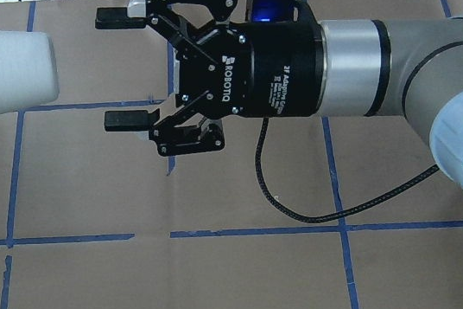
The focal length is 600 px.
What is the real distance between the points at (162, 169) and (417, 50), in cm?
52.1
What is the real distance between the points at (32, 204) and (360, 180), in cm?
49.6
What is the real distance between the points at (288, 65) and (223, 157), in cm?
48.5
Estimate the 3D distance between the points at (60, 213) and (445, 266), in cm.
55.5
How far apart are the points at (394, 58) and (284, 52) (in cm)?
8.2
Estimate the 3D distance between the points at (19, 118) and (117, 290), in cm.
34.6
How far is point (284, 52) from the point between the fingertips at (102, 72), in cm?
14.6
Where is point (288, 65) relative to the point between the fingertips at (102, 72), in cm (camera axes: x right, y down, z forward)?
14.3, 0.5, -3.7
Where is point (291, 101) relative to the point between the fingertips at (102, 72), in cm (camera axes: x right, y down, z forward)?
15.0, 2.9, -2.0
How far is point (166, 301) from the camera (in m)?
0.840
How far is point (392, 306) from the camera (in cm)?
82.6
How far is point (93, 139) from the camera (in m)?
0.955
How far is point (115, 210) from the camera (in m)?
0.906
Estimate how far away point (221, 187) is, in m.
0.909
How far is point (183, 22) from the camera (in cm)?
46.7
